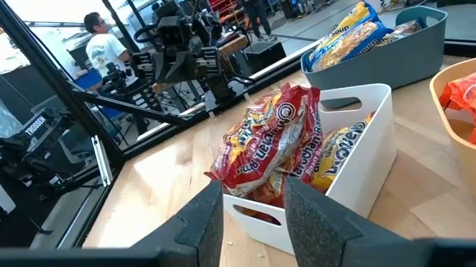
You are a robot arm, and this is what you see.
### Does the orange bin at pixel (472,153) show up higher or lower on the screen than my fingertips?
higher

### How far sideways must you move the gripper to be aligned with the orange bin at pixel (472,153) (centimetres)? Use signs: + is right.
+15.3

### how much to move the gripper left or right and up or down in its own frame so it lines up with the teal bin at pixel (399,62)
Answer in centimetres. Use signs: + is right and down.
+24.8, -3.8

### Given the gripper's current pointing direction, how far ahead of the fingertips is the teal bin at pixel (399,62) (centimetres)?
32.2

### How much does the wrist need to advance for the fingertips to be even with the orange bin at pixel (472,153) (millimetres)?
68

